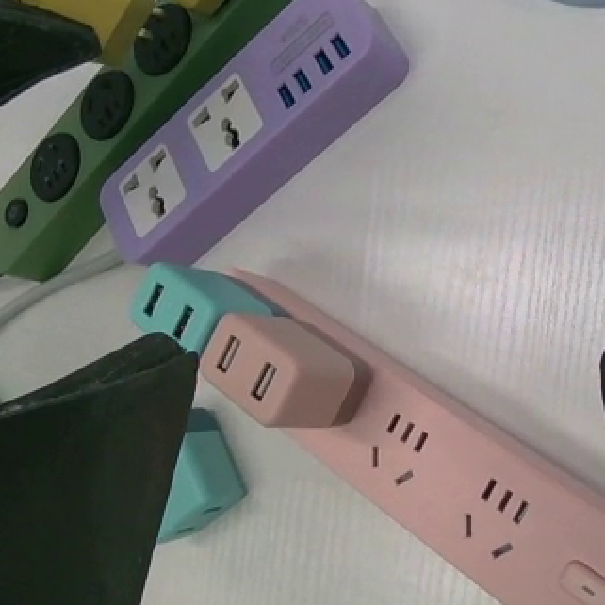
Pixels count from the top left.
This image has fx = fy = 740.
- Once the picture is rotated 180 degrees, which would have the smaller top-origin y pixel value, the pink plug at pixel (283,372) or the pink power strip?
= the pink power strip
- To spot the pink power strip near the end of an edge-to-edge sweep of the photo, should the sweep begin at the left or right edge?
= left
- In image coordinates where y increases downward, which object has the smaller y value: the pink plug at pixel (283,372) or the pink power strip?
= the pink plug
- To set a sponge in the opposite half of the image from the pink power strip, should the robot put it in the left or right half?
= left
- To tow the pink plug at pixel (283,372) over to the teal plug at pixel (178,308), which way should the robot drag it, right or left?
= left
- Using only one horizontal arrow key, which one, left or right, walks a crosshair from the teal plug at pixel (178,308) onto the pink plug at pixel (283,372)?
= right
